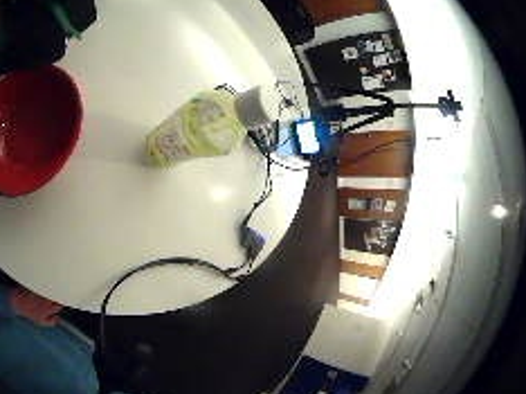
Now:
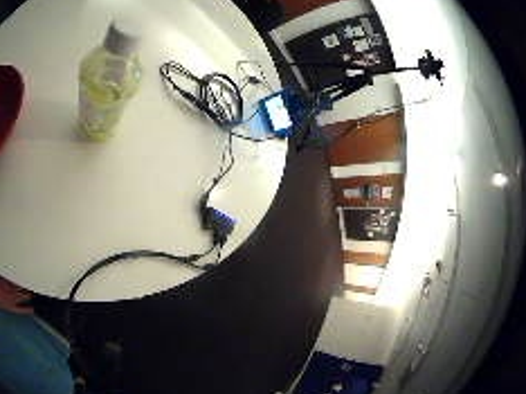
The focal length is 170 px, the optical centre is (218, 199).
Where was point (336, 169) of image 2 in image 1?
[342, 180]
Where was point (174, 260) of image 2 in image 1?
[216, 270]
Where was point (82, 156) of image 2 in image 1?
[147, 181]
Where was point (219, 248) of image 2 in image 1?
[250, 262]
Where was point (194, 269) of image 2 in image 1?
[229, 280]
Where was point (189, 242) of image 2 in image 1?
[227, 257]
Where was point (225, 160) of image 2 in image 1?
[265, 186]
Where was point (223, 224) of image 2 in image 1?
[256, 241]
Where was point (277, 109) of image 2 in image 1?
[309, 135]
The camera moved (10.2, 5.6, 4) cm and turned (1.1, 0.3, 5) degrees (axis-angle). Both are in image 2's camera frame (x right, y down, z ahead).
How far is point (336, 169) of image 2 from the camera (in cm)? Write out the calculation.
Same point in image 1: (342, 180)
Lens distortion: too large to triangulate
Estimated depth ~ 286.9 cm
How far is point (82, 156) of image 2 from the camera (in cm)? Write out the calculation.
Same point in image 1: (147, 181)
Lens distortion: too large to triangulate
Estimated depth ~ 22.2 cm
